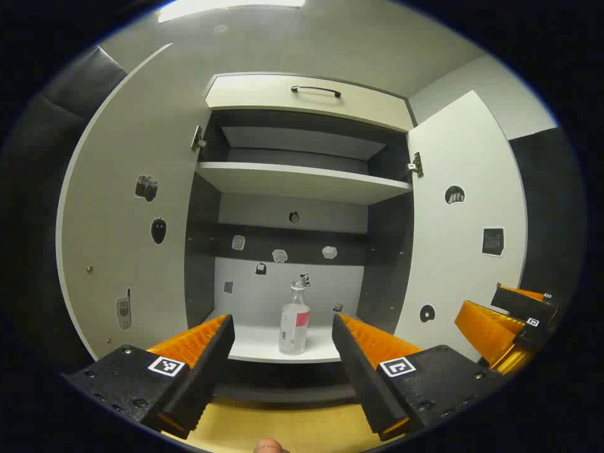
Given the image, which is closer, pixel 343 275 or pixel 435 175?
pixel 435 175

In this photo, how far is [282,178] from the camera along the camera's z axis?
428 millimetres

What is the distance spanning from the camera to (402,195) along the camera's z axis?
44.6 cm

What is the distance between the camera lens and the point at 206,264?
48.9 cm

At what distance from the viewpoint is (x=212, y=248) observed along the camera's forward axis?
0.545 metres

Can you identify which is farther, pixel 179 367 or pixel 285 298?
pixel 285 298

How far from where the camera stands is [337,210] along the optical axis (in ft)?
2.063

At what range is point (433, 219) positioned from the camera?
32.4 centimetres

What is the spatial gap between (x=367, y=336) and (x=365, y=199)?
50.8cm

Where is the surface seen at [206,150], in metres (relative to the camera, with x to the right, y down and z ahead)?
(-0.202, -0.188, 0.369)

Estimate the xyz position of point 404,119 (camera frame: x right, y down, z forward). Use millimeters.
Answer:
(259, -298, 382)

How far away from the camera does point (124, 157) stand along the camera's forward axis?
5.33 inches

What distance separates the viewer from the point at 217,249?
57.4 centimetres

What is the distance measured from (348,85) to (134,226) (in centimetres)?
55.8

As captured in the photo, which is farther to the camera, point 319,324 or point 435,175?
point 319,324

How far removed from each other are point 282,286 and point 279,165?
40.7cm

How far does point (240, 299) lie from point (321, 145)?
59.5 cm

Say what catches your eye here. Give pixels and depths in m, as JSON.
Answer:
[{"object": "dark handle", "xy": [318, 89], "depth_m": 0.371}, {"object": "open cabinet", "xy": [301, 183], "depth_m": 0.454}]
